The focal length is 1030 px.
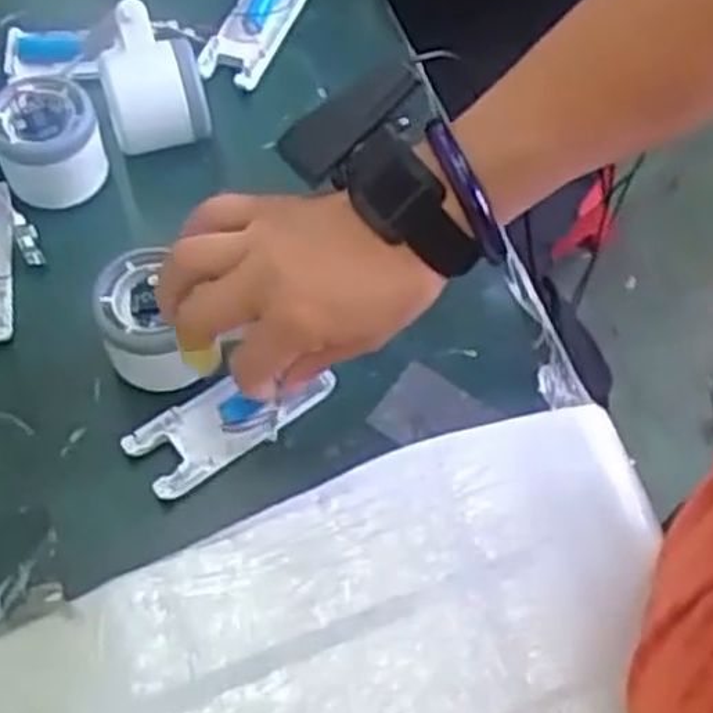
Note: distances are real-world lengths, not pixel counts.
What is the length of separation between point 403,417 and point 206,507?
4.26 inches

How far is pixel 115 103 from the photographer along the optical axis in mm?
587

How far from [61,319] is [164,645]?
0.196 meters

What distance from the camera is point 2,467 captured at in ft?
1.696

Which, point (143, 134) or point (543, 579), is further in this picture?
point (143, 134)

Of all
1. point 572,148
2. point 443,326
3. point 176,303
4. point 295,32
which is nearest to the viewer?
point 572,148

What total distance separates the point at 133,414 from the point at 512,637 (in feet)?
0.703

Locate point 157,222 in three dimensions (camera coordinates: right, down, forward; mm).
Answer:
(-118, -80, 608)

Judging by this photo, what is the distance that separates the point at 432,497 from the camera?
1.615 ft

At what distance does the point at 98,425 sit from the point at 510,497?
8.17 inches

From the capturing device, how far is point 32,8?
67.0 centimetres

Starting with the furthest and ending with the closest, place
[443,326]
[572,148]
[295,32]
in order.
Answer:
1. [295,32]
2. [443,326]
3. [572,148]

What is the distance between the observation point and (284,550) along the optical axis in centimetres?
47.7

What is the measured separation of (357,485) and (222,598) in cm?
8.2

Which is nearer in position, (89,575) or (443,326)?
(89,575)

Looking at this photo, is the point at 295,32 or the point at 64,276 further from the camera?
the point at 295,32

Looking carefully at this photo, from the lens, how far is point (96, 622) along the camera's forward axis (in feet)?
1.508

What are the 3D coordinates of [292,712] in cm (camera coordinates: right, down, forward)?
(-2.7, 15.2, 44.3)

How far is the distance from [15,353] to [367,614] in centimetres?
23.4

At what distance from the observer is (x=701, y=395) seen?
4.410ft

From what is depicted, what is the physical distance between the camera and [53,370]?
544 mm

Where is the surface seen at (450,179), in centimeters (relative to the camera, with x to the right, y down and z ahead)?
(4.1, -7.6, 44.0)

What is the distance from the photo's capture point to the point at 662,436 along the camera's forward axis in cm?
132.6
